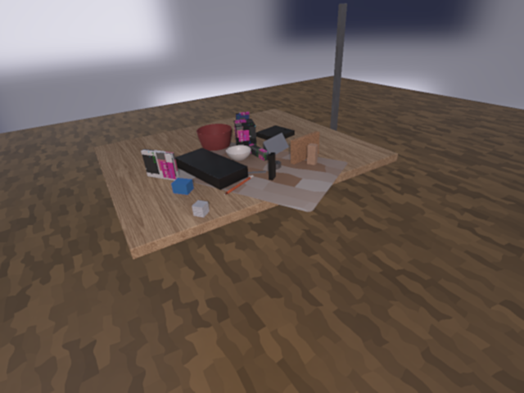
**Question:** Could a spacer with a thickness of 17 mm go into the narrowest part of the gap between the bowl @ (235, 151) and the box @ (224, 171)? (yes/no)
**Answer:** Yes.

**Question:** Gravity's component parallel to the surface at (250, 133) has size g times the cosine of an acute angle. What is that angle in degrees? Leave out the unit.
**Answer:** 0

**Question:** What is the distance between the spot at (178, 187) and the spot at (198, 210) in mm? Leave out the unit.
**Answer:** 143

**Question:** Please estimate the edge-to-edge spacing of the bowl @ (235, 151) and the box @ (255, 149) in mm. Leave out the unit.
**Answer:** 10

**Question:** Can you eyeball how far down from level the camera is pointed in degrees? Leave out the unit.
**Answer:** 31

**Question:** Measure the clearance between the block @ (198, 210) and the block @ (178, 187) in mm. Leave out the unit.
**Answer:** 93

